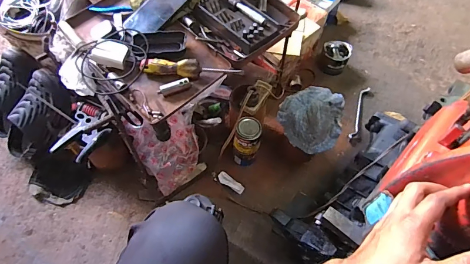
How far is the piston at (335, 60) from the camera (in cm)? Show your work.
Edges: (335, 40), (335, 75)
Real size parallel to the image plane: about 12.3 cm
Size in pixels = 75 - 40 = 35 px
Focal length: about 330 px
Depth = focal length * real size / size in pixels = 330 * 12.3 / 35 = 116.0 cm
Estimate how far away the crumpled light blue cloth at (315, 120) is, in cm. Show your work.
Edges: (276, 114), (342, 114)
Real size parallel to the image plane: about 16.5 cm
Size in pixels = 342 - 276 = 66 px
Depth = focal length * real size / size in pixels = 330 * 16.5 / 66 = 82.5 cm
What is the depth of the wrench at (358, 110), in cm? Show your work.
Edges: (366, 87), (353, 138)
Real size parallel to the image plane: about 16.9 cm
Size in pixels = sqrt((366 - 353)^2 + (138 - 87)^2) = 53 px
Depth = focal length * real size / size in pixels = 330 * 16.9 / 53 = 105.2 cm
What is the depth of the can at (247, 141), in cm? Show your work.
Edges: (251, 116), (241, 165)
Real size parallel to the image plane: about 13.7 cm
Size in pixels = sqrt((251 - 241)^2 + (165 - 116)^2) = 50 px
Depth = focal length * real size / size in pixels = 330 * 13.7 / 50 = 90.4 cm
